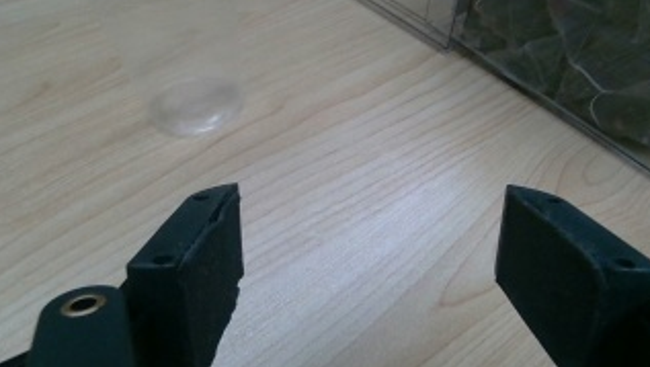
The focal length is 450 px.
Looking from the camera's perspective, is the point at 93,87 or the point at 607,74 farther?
the point at 93,87

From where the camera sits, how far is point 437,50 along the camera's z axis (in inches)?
10.54

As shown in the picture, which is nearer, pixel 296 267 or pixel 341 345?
pixel 341 345

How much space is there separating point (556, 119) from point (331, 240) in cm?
13.9

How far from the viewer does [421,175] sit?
0.203 meters

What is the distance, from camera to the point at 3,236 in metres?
0.178

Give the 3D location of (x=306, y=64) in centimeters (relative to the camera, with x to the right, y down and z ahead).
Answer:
(-1.1, -6.9, 25.8)

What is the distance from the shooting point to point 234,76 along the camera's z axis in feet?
0.700

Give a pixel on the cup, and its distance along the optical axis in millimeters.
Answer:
[175, 46], 179 millimeters

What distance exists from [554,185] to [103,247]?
19.4 centimetres

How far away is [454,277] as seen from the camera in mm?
168

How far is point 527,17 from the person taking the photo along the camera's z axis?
0.220 meters

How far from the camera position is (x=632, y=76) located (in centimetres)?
19.2

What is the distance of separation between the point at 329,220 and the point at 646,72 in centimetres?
14.8

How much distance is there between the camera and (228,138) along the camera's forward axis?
217mm

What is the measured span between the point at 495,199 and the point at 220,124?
5.29 inches

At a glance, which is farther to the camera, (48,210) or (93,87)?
(93,87)

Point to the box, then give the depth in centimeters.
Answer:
[601,37], 19.6 centimeters

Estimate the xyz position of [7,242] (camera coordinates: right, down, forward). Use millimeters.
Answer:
(-127, 24, 177)
